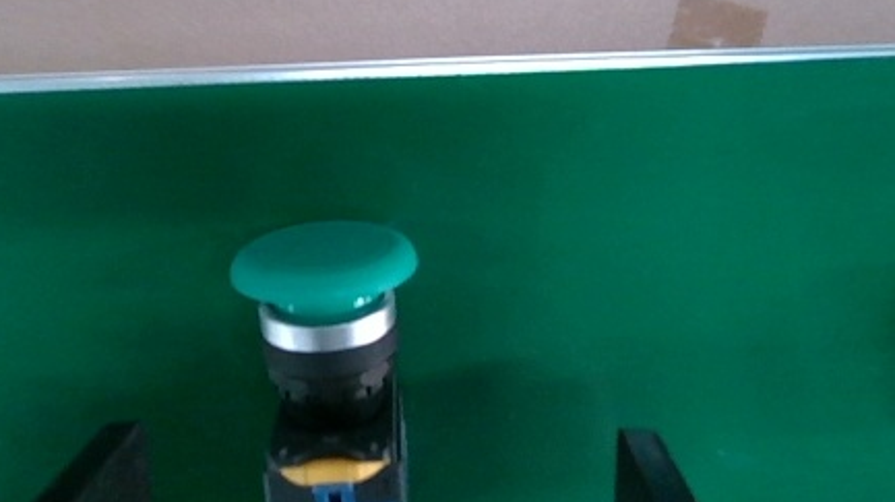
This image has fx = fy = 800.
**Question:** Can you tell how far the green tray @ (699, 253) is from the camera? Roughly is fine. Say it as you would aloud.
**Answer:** One hundred ninety-one millimetres.

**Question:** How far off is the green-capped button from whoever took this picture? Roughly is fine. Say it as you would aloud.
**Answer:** One hundred sixty-eight millimetres.

